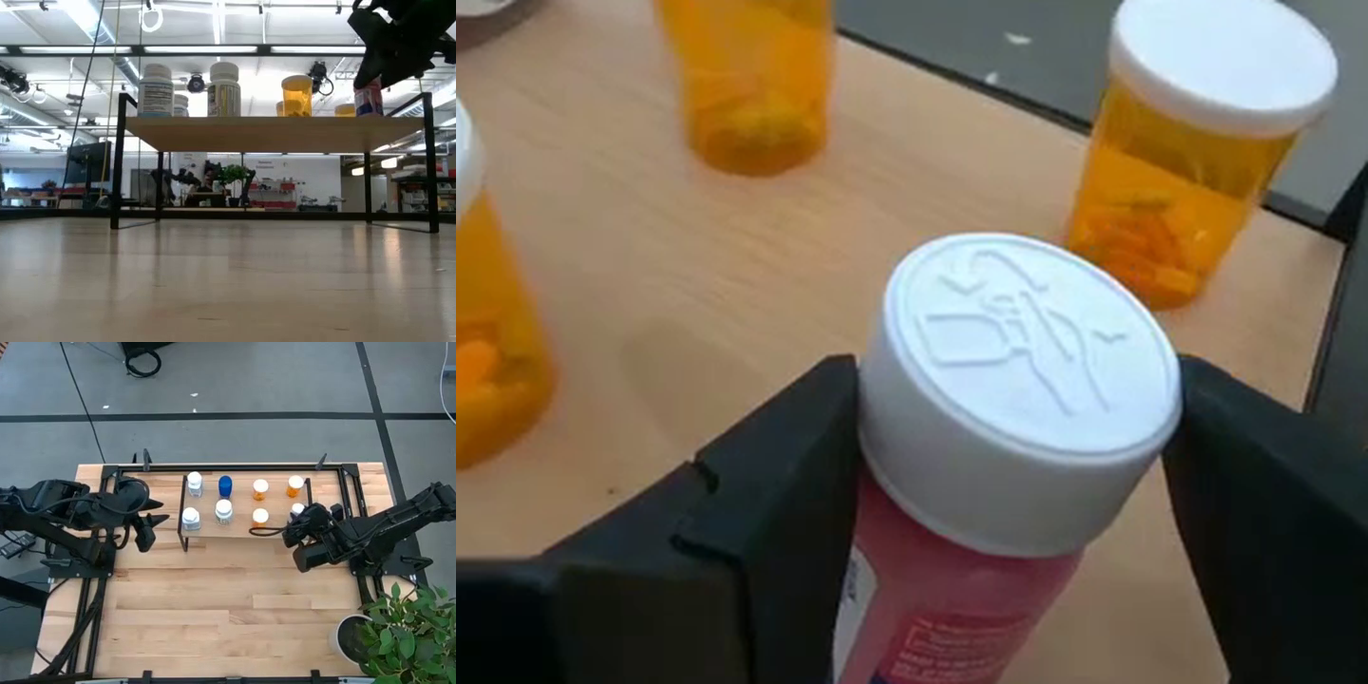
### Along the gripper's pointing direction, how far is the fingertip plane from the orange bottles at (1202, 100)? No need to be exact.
~62 mm

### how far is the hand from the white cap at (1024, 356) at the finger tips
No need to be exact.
~15 mm

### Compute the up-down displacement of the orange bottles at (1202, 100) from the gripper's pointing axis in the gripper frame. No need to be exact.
27 mm up

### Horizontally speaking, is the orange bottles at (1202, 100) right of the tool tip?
Yes

